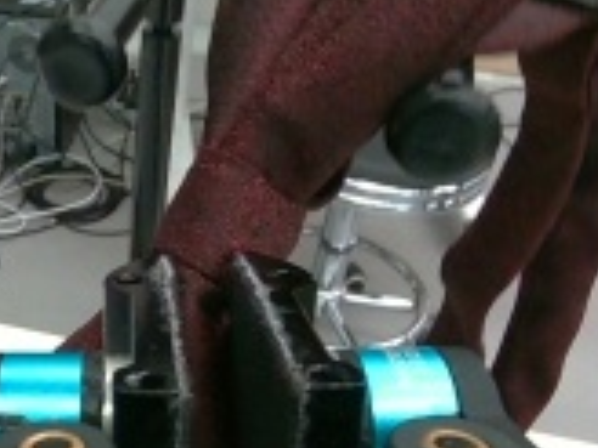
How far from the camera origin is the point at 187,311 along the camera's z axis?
102mm

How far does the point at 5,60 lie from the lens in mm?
1477

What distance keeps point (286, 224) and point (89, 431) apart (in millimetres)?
53

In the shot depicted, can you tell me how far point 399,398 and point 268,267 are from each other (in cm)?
2.7

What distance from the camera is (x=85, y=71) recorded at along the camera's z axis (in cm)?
10.4

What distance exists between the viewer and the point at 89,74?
4.08 inches

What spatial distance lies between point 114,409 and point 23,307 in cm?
129.6

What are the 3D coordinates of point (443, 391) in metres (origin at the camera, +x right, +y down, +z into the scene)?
(0.014, 0.017, 0.084)

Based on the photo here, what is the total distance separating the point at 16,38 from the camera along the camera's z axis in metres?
1.458

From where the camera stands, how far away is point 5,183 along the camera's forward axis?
1.524m

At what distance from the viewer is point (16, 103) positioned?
1.512 meters

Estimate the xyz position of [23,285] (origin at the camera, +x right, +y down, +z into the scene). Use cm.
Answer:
(-47.9, 10.6, 132.5)

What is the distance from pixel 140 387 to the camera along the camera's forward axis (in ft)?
0.251

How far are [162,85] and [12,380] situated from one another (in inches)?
3.67

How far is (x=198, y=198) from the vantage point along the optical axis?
11.1 centimetres

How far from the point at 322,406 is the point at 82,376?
25mm

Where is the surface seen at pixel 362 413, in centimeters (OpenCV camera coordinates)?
(0.6, 1.8, 7.8)

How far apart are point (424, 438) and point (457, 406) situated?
1.2 centimetres
